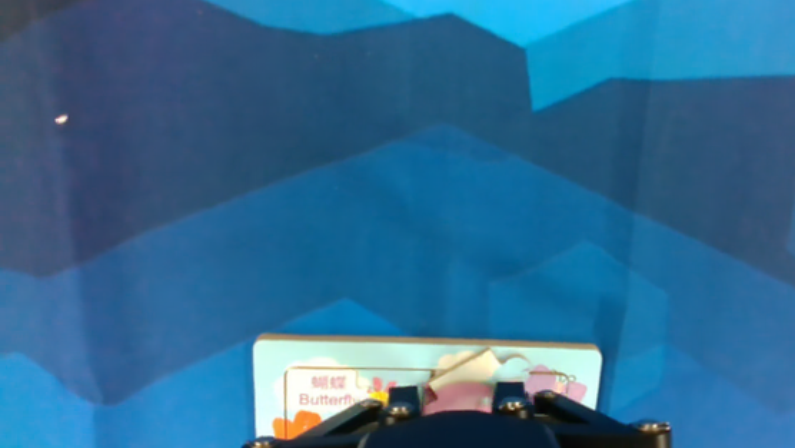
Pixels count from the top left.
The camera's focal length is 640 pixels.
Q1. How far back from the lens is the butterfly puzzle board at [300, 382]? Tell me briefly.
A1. Close to 27.8 centimetres.

